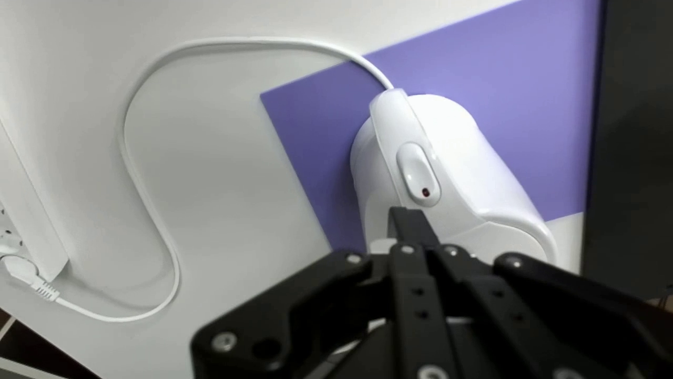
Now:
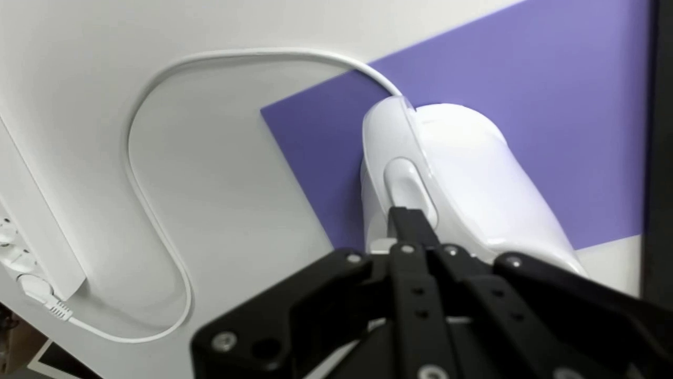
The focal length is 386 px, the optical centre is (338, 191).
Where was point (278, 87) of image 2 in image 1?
[277, 74]
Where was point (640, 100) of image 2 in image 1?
[589, 95]
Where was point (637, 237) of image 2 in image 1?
[580, 214]
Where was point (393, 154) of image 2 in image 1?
[404, 139]
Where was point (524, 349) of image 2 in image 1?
on the gripper
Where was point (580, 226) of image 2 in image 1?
[536, 204]
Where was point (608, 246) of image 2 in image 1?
[558, 221]
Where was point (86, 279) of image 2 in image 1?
[69, 261]
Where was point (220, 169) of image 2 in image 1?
[216, 151]
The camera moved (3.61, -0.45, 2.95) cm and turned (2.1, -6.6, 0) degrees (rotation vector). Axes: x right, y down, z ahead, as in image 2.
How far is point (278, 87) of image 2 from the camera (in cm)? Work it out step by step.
In image 1: (277, 74)
Lens distortion: small
Without the rotation = (277, 74) rotated by (-2.1, 6.6, 0) degrees = (322, 91)
Disparity in x = 322 - 278 = 44 px
Pixels from centre = 322 - 338 = -16 px
Depth = (focal length * move right - pixels from centre * move ahead) / disparity = (386 * 3.61 - (-16) * 2.95) / 44 = (1393.46 - (-47.2)) / 44 = 1440.66 / 44 = 32.7 cm
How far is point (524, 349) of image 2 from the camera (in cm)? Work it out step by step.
In image 1: it moves with the camera, so can't triangulate
Estimated depth: about 7.6 cm
